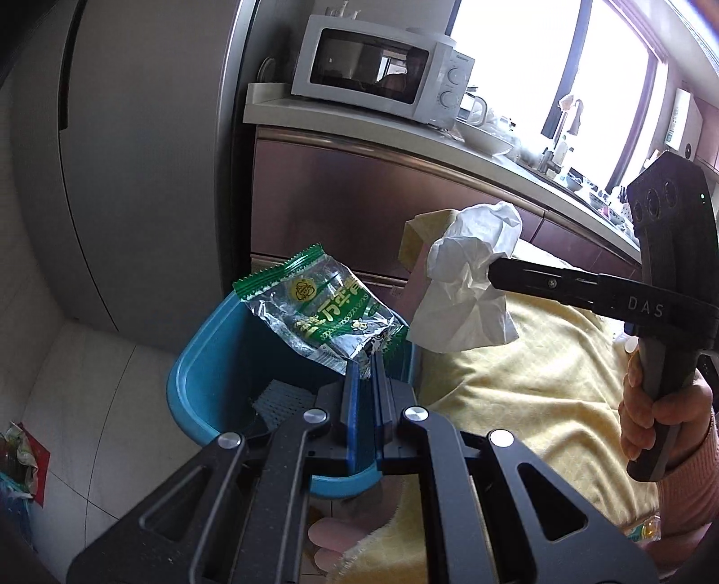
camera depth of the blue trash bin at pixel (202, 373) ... 22 centimetres
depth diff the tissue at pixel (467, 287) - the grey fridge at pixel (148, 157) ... -22 centimetres
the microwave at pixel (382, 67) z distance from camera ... 53 centimetres
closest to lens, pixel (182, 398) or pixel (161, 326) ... pixel (182, 398)
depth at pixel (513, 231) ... 15 centimetres
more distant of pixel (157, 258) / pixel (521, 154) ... pixel (521, 154)
